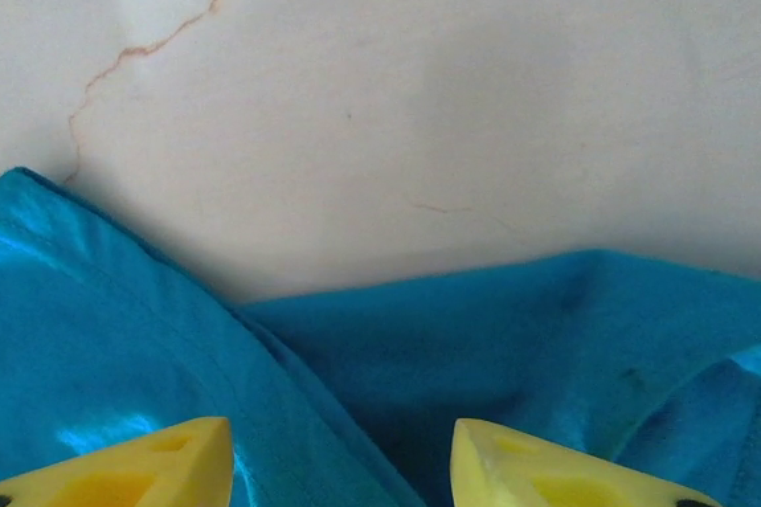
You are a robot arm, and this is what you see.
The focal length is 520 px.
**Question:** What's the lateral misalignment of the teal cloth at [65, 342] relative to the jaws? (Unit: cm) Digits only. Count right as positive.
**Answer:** -7.1

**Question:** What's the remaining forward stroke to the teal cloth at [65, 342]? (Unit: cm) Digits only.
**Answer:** 4.0

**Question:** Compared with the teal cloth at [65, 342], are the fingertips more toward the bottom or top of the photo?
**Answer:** bottom

